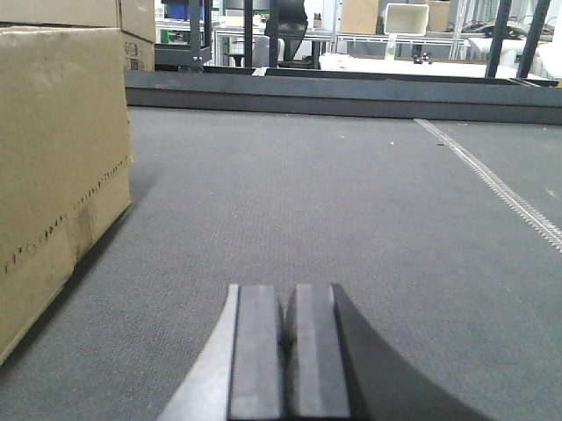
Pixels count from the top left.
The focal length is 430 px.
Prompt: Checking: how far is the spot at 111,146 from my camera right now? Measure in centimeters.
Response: Its depth is about 43.7 centimeters.

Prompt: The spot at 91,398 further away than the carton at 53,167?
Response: no

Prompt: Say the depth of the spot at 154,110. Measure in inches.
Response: Maybe 38.7 inches.

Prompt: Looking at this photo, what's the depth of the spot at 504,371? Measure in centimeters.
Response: The depth is 29.1 centimeters.

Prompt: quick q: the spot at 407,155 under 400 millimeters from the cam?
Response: no

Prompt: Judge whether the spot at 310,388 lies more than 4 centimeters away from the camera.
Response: yes

